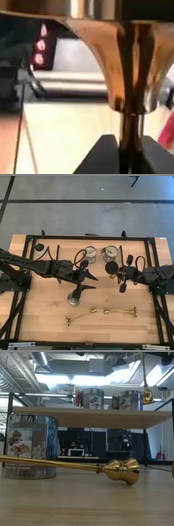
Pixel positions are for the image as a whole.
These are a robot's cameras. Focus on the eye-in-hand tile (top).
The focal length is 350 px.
i need the depth for the gold candle stick holder @ x=127, y=39
Round it. 8 centimeters
Compute the norm of the vector from the thin stem @ x=127, y=143 to the spot at x=171, y=149. Round it. 20 centimeters
Report the depth value at the thin stem @ x=127, y=143. Round it. 9 centimeters
Out of the spot at x=6, y=114 and the spot at x=123, y=91, which one is the farther away? The spot at x=6, y=114
